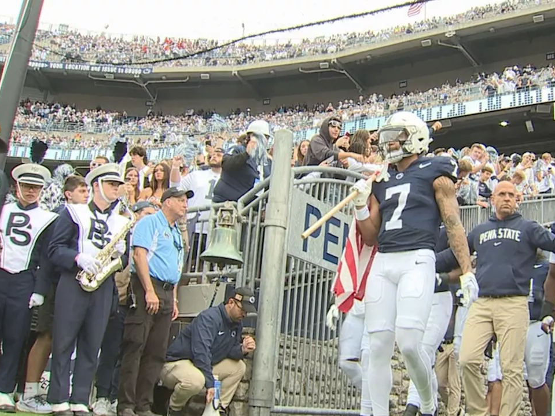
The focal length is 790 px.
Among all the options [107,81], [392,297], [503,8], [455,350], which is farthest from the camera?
[107,81]

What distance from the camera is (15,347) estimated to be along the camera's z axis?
5.64 meters

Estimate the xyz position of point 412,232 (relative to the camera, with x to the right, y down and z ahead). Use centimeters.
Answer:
(90, 16, 526)

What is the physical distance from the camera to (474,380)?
19.8ft

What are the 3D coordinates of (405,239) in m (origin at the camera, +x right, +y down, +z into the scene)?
(0.85, 0.21, 5.25)

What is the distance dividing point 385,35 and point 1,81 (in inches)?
1191

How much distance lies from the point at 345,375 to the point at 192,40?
37.7 metres

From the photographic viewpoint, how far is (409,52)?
32670 mm

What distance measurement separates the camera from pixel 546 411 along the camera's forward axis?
6592 mm

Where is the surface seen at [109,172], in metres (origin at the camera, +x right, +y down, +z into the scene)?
(-1.30, -0.28, 6.10)

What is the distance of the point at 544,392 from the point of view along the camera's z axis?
6334mm

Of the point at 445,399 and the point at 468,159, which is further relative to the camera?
the point at 468,159

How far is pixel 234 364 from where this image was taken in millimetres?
6698

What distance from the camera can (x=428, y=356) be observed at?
5.29 m

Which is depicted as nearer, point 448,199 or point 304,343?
point 448,199

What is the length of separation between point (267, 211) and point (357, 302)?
3.99 ft

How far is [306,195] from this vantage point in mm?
7555

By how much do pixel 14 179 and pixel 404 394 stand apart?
4421 millimetres

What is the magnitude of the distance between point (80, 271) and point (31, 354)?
2.79ft

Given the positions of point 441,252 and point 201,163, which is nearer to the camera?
point 441,252

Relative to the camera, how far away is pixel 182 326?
8.21 metres

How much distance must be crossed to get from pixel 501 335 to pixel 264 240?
226cm

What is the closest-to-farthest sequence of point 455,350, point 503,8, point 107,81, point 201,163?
point 455,350 → point 201,163 → point 503,8 → point 107,81
